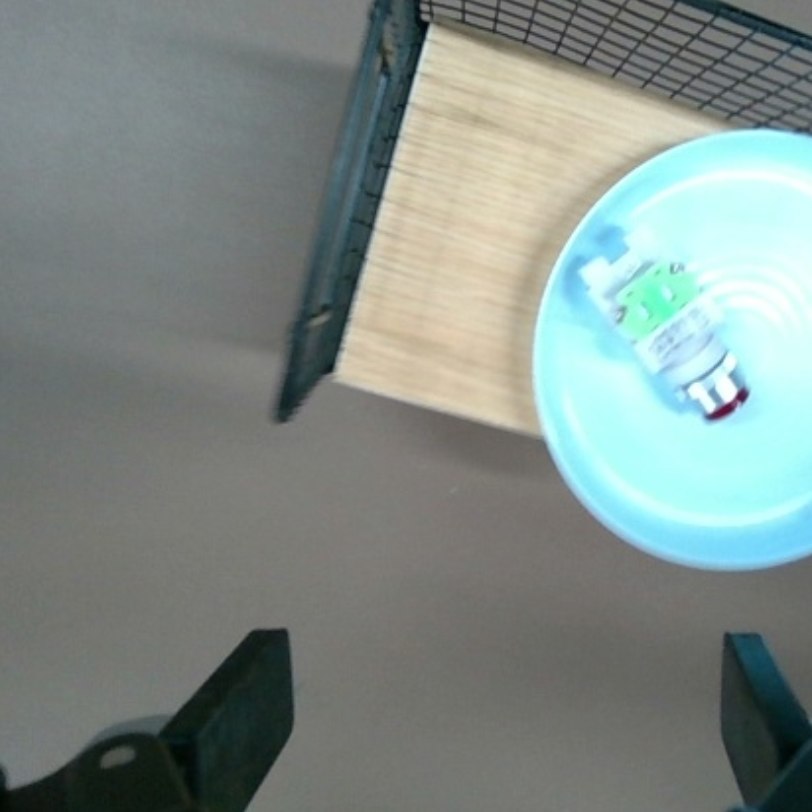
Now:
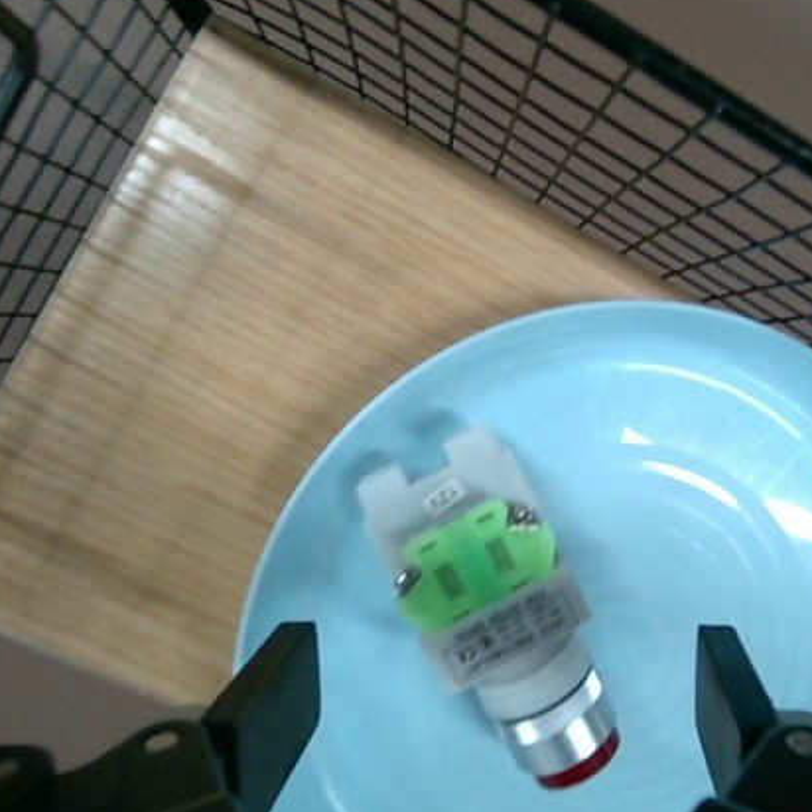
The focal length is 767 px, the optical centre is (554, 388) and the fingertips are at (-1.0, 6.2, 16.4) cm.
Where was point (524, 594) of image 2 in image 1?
[686, 310]
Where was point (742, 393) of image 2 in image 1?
[789, 179]
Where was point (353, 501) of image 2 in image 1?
[579, 282]
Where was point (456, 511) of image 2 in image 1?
[640, 272]
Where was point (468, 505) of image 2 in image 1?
[646, 268]
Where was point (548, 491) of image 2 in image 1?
[683, 260]
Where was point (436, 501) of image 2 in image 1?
[627, 270]
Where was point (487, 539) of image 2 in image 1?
[660, 283]
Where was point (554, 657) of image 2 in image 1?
[706, 345]
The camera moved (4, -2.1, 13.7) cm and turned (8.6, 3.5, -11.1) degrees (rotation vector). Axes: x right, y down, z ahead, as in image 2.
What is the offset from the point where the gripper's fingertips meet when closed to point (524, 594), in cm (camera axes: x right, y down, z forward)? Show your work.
In image 1: (686, 310)
Lens distortion: small
Without the rotation = (686, 310) rotated by (-8.6, -3.5, 11.1) degrees = (640, 447)
Parallax in y = 447 - 594 = -147 px
Pixels from centre = 447 - 388 = 59 px
Depth = (focal length * move down - pixels from centre * move ahead) / parallax = (767 * (-2.1) - 59 * 13.7) / (-147) = (-1610.7 - 808.3) / (-147) = -2419 / (-147) = 16.5 cm
Right of the camera = (x - centre x) * depth / focal length = (524 - 554) * 16.5 / 767 = -0.6 cm
Down from the camera = (y - centre y) * depth / focal length = (594 - 388) * 16.5 / 767 = 4.4 cm
From the fingertips = (right, down, depth) - fingertips = (-0.6, 4.4, 16.5) - (-1.0, 6.2, 16.4) = (0.4, -1.8, 0.1) cm
Would closing now pinch that exact spot? maybe
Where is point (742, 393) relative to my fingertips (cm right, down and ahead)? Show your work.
In image 1: (789, 179)
Lens distortion: small
Without the rotation = (789, 179) rotated by (-8.6, -3.5, 11.1) degrees = (757, 343)
Parallax in y = 343 - 393 = -50 px
Pixels from centre = 343 - 388 = -45 px
Depth = (focal length * move down - pixels from centre * move ahead) / parallax = (767 * (-2.1) - (-45) * 13.7) / (-50) = (-1610.7 - (-616.5)) / (-50) = -994.2 / (-50) = 19.9 cm
Right of the camera = (x - centre x) * depth / focal length = (742 - 554) * 19.9 / 767 = 4.9 cm
Down from the camera = (y - centre y) * depth / focal length = (393 - 388) * 19.9 / 767 = 0.1 cm
From the fingertips = (right, down, depth) - fingertips = (4.9, 0.1, 19.9) - (-1.0, 6.2, 16.4) = (5.9, -6.1, 3.5) cm
Would closing now pinch that exact spot? no
